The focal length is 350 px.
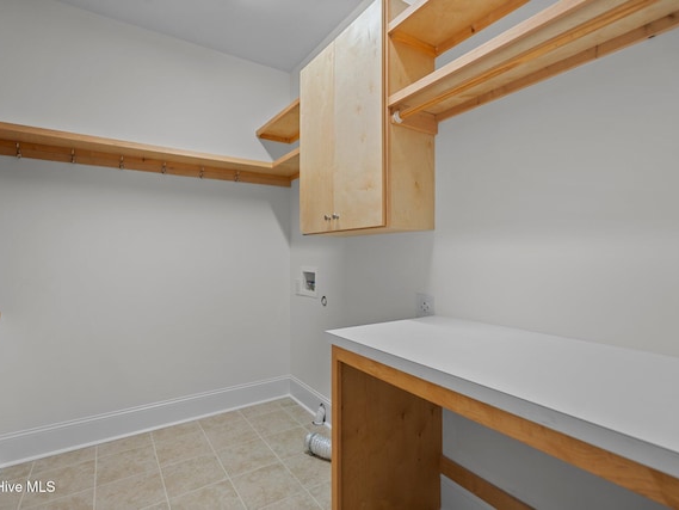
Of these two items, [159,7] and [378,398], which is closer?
[378,398]

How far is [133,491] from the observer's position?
5.57 feet

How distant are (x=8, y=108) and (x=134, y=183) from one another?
727 mm

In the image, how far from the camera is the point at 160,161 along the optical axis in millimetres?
2392

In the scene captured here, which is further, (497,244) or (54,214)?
(54,214)

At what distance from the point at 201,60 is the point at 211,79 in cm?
14

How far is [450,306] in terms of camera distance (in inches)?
62.7

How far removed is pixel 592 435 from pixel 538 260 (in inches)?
30.0

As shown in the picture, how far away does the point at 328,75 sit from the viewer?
5.68 ft

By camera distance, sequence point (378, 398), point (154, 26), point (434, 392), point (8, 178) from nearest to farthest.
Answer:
point (434, 392) → point (378, 398) → point (8, 178) → point (154, 26)

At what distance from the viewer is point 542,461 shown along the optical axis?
1.27 meters

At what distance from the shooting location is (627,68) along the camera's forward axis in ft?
3.50

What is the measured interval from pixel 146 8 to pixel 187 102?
57cm

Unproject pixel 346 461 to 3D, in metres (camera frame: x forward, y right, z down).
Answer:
(1.31, 0.02, 0.77)

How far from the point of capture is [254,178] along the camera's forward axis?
2758mm

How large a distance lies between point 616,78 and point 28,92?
285 centimetres

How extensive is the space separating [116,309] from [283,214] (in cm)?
140

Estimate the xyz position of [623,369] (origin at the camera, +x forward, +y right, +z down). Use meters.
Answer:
(0.89, 0.70, 0.28)

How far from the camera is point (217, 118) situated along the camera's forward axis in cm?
261

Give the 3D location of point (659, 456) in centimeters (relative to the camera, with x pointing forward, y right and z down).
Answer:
(56, 49, 31)

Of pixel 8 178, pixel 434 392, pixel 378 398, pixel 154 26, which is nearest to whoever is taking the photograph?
pixel 434 392

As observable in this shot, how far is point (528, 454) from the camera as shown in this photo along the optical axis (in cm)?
131
